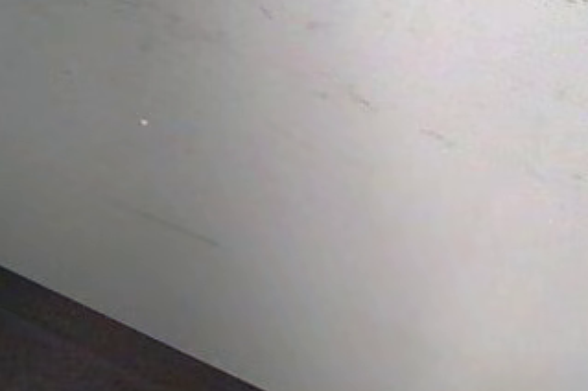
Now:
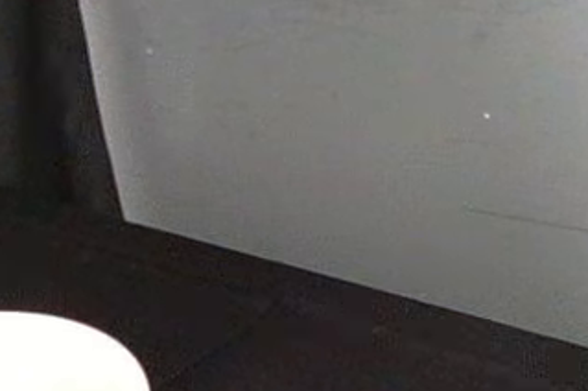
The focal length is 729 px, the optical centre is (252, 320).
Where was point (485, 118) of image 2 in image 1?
[143, 124]
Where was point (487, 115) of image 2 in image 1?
[145, 121]
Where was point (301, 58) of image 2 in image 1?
out of view
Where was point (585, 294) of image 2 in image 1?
[204, 300]
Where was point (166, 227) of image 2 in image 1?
out of view
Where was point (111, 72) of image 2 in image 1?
out of view
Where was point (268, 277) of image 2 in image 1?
out of view
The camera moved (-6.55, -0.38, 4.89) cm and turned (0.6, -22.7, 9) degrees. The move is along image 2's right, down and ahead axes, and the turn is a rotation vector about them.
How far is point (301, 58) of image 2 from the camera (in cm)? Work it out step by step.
Match in image 1: out of view, so can't triangulate
Estimated depth ≈ 74.5 cm
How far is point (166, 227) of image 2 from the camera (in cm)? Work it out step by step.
Match in image 1: out of view, so can't triangulate
Estimated depth ≈ 96.3 cm
